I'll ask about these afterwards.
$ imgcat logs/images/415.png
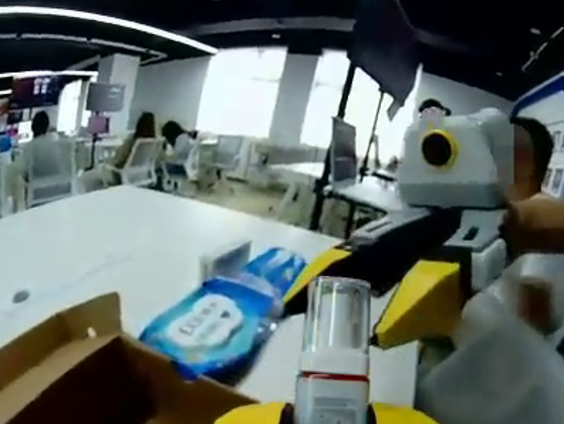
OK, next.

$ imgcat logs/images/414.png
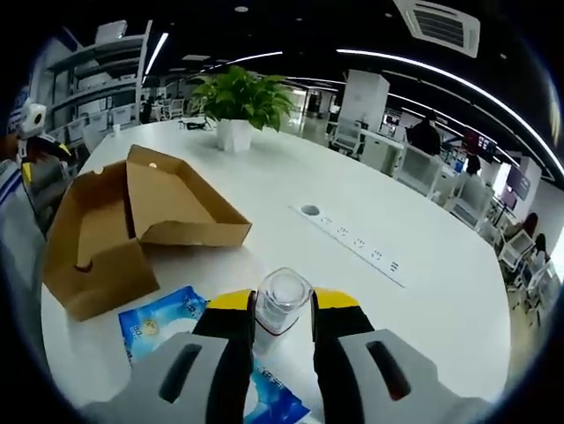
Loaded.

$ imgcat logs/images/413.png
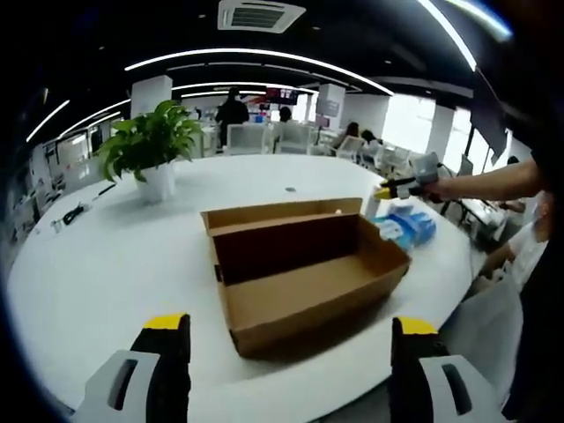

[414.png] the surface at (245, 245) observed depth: 0.29 m.
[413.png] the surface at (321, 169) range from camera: 0.94 m.
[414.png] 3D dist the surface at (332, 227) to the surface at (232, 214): 0.20 m.
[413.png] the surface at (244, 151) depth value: 2.02 m.
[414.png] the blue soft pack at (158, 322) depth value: 0.13 m.
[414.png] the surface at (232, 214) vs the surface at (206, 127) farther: The surface at (206, 127).
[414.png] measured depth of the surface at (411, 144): 1.85 m.
